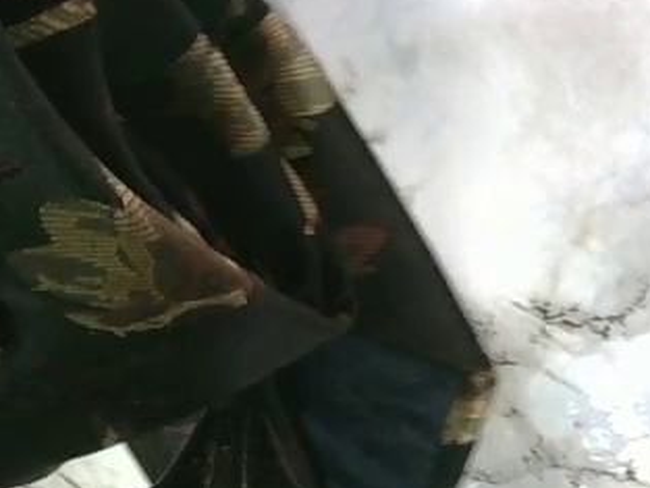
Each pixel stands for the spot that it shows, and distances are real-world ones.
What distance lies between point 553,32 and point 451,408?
64mm

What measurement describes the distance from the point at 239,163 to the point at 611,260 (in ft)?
0.223

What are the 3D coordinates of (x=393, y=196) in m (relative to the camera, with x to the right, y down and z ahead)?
(0.011, -0.008, 0.140)

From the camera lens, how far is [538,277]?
0.144m

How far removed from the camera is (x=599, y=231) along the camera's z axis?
0.140 meters

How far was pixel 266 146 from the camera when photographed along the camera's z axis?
4.47 inches

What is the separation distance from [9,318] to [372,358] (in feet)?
0.233

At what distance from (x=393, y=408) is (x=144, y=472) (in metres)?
0.067

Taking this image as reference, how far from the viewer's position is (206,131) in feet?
0.355

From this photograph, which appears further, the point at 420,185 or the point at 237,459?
the point at 420,185

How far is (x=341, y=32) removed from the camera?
138 millimetres

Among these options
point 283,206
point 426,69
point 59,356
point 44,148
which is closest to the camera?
point 44,148

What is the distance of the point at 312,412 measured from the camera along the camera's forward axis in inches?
5.82

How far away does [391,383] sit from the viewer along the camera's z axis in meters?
0.144

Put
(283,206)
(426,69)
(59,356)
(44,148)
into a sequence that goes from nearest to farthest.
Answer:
1. (44,148)
2. (59,356)
3. (283,206)
4. (426,69)

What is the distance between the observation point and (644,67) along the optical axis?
130 mm

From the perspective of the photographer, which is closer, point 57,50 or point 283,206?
point 57,50

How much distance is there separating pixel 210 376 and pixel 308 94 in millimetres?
47

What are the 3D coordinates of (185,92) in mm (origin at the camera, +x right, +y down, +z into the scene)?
(-18, -19, 105)

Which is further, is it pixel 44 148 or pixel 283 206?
pixel 283 206

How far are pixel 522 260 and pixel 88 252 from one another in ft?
0.288

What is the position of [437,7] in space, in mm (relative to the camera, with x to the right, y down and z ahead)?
(17, -37, 134)

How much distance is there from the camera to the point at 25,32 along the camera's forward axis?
77 millimetres
